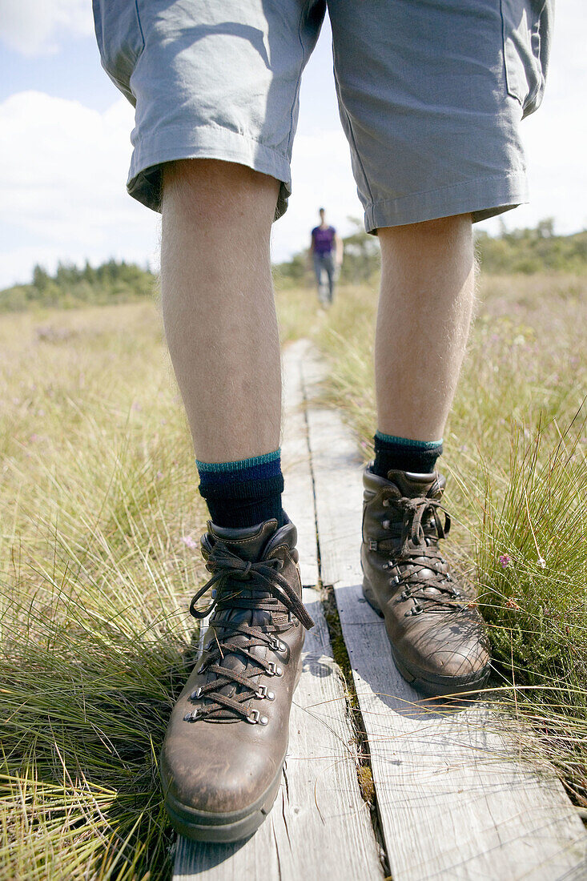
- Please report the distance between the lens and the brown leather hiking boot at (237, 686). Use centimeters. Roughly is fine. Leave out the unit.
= 56
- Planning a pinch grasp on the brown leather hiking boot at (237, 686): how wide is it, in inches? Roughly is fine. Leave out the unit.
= 4
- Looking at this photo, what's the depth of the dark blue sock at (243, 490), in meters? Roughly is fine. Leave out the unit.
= 0.58
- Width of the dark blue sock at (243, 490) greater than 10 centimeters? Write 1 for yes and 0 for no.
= 0
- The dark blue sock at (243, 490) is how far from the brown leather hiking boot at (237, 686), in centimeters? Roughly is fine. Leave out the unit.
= 19
